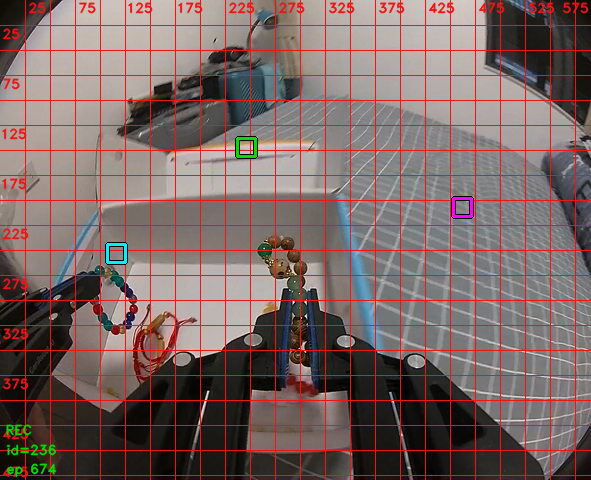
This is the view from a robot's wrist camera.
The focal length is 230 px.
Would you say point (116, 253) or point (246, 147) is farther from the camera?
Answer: point (246, 147)
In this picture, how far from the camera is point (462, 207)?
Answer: 46.0 cm
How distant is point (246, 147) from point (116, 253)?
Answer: 32.8 cm
